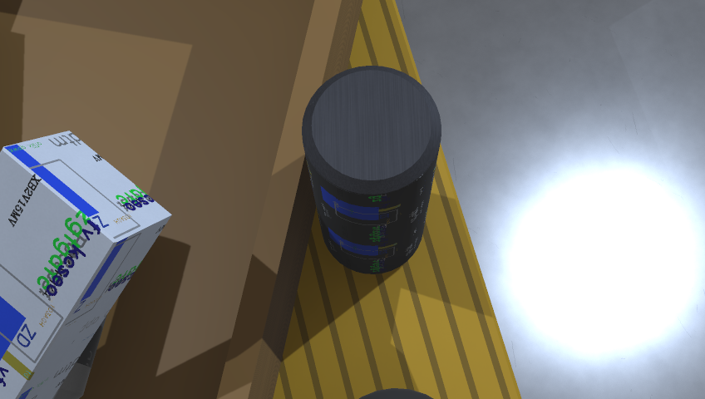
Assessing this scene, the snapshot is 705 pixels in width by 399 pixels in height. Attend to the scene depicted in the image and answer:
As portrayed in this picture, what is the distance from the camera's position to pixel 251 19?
1.581 ft

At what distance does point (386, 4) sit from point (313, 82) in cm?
12.0

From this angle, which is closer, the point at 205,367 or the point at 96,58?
the point at 205,367

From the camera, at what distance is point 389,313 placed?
0.429 meters

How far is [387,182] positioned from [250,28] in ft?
0.671

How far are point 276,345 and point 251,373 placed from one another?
0.050 m

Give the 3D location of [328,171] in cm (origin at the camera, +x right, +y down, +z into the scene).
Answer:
(-0.9, -1.0, 31.3)

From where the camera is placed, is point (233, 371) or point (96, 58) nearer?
point (233, 371)

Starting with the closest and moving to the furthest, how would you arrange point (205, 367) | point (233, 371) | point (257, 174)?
point (233, 371) < point (205, 367) < point (257, 174)

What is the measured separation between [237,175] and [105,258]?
0.587ft

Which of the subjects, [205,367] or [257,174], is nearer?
[205,367]

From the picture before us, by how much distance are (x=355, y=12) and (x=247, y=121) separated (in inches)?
3.30

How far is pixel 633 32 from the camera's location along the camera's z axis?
128.4 cm

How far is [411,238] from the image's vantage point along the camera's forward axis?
0.393m

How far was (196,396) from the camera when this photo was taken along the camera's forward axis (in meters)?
0.416

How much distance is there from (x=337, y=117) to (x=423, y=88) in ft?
0.116

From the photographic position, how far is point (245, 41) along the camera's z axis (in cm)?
47.7

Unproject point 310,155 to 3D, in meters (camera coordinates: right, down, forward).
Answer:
(-0.016, -0.017, 0.317)

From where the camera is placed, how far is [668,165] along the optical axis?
121.4cm

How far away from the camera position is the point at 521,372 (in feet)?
3.697

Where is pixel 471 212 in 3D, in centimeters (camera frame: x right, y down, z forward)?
(16.9, 1.8, 120.0)

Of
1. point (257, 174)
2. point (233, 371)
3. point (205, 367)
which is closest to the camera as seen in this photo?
point (233, 371)

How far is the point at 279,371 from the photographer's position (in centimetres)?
42.1
